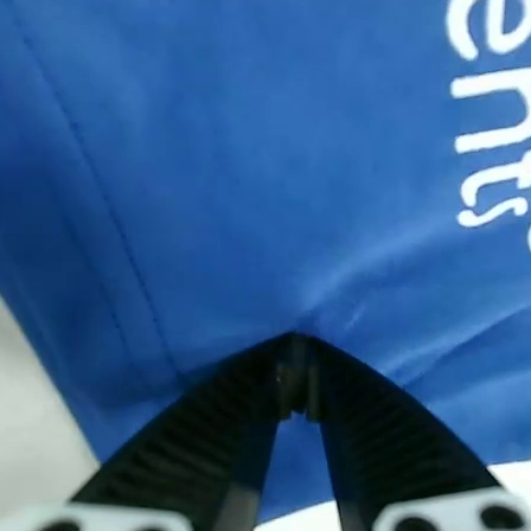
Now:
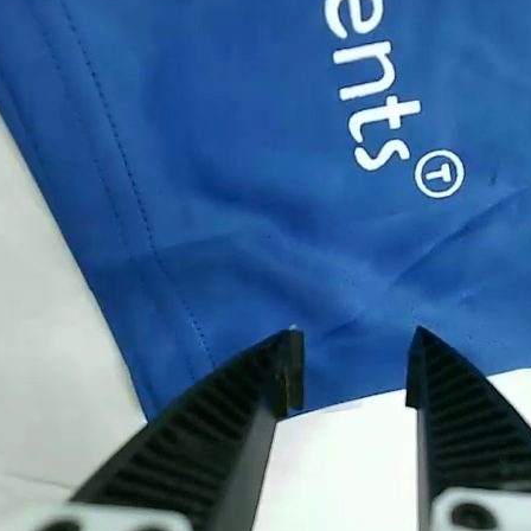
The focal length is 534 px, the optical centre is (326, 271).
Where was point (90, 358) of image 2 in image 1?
[67, 471]
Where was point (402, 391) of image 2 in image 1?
hidden
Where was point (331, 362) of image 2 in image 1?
hidden
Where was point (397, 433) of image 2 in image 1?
hidden
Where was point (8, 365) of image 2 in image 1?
out of view
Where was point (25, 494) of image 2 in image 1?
out of view
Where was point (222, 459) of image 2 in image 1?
on the gripper
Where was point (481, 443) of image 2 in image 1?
on the gripper
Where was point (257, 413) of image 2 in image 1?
on the gripper
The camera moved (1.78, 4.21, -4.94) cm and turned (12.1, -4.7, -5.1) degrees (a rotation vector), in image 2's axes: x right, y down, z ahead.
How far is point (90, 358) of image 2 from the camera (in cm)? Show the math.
In image 1: (67, 471)
Lens distortion: small
Corrected for the turn = (67, 471) rotated by (-12.1, 4.7, 5.1) degrees = (73, 577)
Shift in y = 577 - 358 = 219 px
Pixels from centre = 577 - 271 = 306 px
Depth = (focal length * move down - pixels from centre * move ahead) / shift = (534 * 4.21 - 306 * (-4.94)) / 219 = (2248.14 - (-1511.64)) / 219 = 3759.78 / 219 = 17.2 cm
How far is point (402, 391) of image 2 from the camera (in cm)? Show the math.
In image 1: hidden, so can't triangulate
Depth ≈ 17.7 cm
